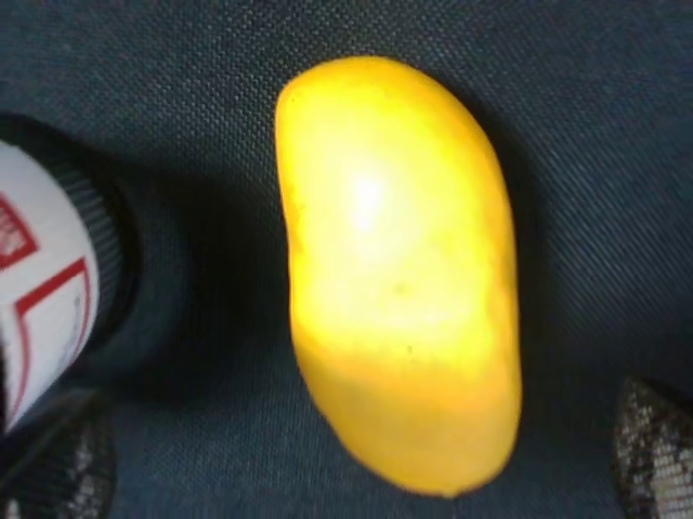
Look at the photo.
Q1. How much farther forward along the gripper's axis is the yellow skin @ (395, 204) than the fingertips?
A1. 47 mm.

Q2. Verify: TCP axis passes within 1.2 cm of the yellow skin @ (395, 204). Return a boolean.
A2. False

